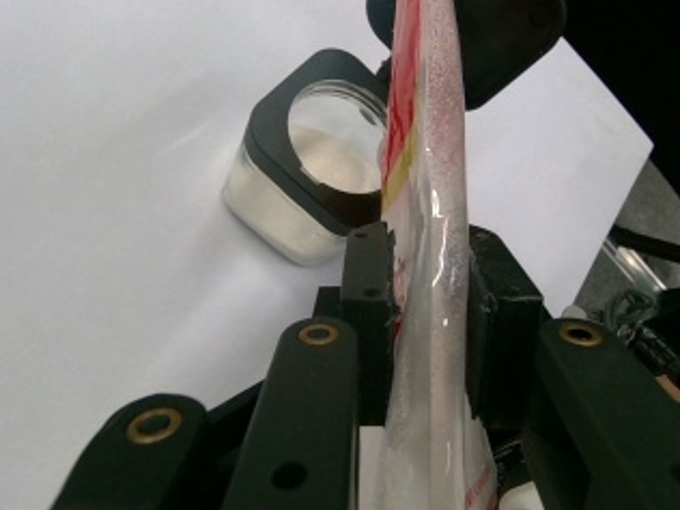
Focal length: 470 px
1. Which has the lower depth value, point (x=573, y=282) or point (x=618, y=267)?
Point (x=573, y=282).
2. How much more depth does point (x=143, y=89) have than point (x=304, y=375)? I need it in inches.
7.9 in.
3. Work out how far point (x=52, y=351) is from the camera's viewpoint. I need it in inches.
8.8 in.
4. Straight-line distance, point (x=304, y=375) to point (x=143, y=89)? I need it in inches.
9.9 in.
